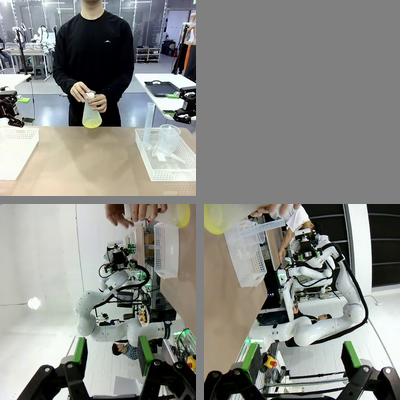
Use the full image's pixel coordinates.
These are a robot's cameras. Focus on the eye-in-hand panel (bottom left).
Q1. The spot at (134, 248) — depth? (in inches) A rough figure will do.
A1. Depth: 83 in.

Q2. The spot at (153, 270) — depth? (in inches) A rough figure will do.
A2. Depth: 71 in.

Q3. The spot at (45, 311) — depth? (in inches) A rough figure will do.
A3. Depth: 192 in.

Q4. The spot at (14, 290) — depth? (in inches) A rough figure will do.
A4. Depth: 167 in.

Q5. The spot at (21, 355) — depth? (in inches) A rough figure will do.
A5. Depth: 110 in.

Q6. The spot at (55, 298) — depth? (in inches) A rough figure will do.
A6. Depth: 186 in.

